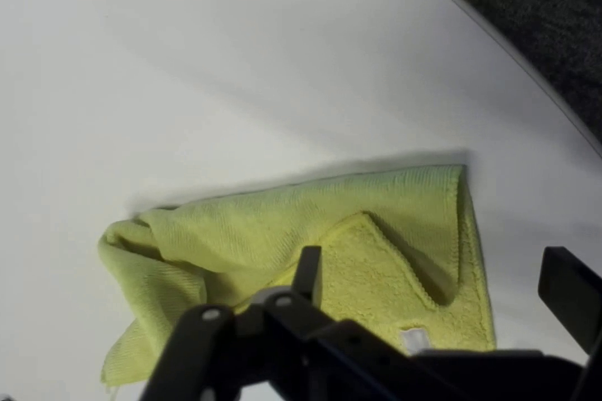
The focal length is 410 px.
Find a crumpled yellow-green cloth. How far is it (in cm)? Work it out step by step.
Location: (259, 228)
Edges: (122, 291), (481, 255)
Apparent size = √((481 − 122)² + (291 − 255)²) = 361 px
Physical size ≈ 20.7 cm
Depth = focal length × physical size / apparent size = 410 × 20.7 / 361 = 23.5 cm
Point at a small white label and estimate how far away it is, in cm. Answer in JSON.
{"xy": [415, 340], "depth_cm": 26.4}
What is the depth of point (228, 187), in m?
0.251
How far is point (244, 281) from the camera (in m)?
0.269
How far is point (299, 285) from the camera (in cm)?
12.6
